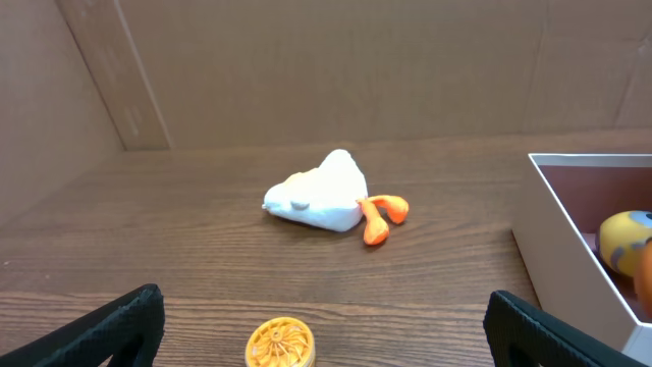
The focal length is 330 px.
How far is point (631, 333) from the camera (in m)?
0.16
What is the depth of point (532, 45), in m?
0.50
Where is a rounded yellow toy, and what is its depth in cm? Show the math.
Pixel: (281, 341)
Edges: (248, 342), (314, 342)
Span in pixels = 314 - 248 = 66 px
Real span ≈ 5.1 cm
Distance = focal length · real span / span in pixels = 330 · 5.1 / 66 = 25.5 cm
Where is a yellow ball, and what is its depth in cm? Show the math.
Pixel: (626, 229)
Edges: (609, 266), (635, 211)
Span in pixels = √((635 - 609)² + (266 - 211)²) = 61 px
Real span ≈ 5.1 cm
Distance = focal length · real span / span in pixels = 330 · 5.1 / 61 = 27.6 cm
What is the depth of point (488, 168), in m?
0.48
